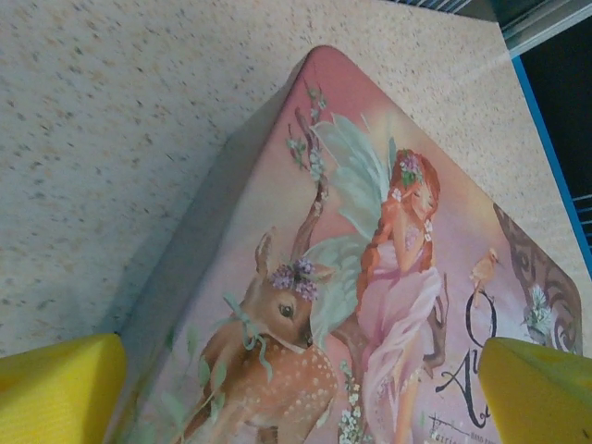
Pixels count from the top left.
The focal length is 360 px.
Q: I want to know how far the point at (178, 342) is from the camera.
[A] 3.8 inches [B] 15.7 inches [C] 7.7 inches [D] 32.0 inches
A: A
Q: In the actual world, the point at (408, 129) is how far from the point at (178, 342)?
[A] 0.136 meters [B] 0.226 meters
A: A
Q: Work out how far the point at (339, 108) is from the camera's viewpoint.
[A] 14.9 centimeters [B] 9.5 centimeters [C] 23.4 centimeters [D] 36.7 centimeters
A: A
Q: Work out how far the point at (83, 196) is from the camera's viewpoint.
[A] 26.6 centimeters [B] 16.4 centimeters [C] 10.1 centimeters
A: B
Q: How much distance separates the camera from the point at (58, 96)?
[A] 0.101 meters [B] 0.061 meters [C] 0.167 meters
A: C
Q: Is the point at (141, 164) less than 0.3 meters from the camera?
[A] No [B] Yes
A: B
